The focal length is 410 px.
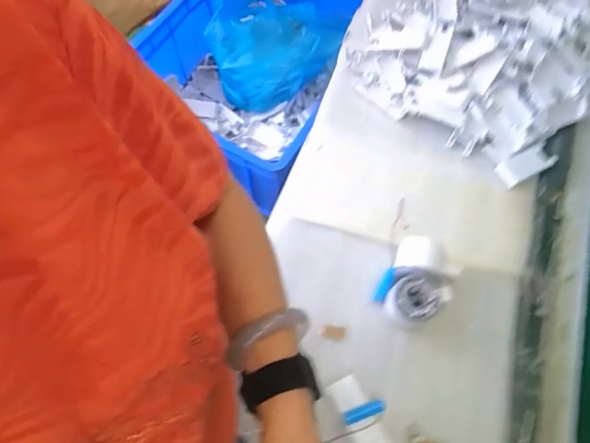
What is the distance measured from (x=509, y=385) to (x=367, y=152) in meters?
0.38

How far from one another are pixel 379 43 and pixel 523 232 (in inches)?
15.37

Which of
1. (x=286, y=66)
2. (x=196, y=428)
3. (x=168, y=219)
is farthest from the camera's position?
(x=286, y=66)

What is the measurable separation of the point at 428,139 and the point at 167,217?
528 millimetres

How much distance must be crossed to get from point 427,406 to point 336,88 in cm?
49.3

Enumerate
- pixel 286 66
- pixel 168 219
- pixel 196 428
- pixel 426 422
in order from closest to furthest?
pixel 168 219, pixel 196 428, pixel 426 422, pixel 286 66

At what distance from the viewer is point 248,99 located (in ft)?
2.90

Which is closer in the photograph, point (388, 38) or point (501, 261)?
point (501, 261)

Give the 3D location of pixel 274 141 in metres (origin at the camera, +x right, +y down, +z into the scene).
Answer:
(-0.041, -0.160, 0.819)

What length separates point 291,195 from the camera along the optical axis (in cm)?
60.6

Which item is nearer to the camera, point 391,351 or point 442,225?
point 391,351

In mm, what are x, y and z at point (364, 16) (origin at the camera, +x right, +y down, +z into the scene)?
(129, -379, 751)

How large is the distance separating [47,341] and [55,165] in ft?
0.23

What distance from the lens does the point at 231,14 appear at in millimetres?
858

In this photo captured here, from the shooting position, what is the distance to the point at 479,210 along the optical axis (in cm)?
59.7

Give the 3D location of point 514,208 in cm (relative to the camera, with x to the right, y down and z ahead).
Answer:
(32.7, -2.0, 60.6)

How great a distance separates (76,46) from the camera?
0.17 metres

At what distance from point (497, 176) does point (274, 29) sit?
551 millimetres

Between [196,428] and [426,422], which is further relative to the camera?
[426,422]

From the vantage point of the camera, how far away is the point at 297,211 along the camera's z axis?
592 millimetres

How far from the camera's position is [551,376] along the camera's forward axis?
53.1cm

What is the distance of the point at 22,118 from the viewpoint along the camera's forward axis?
0.500 ft

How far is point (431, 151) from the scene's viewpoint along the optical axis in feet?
2.10
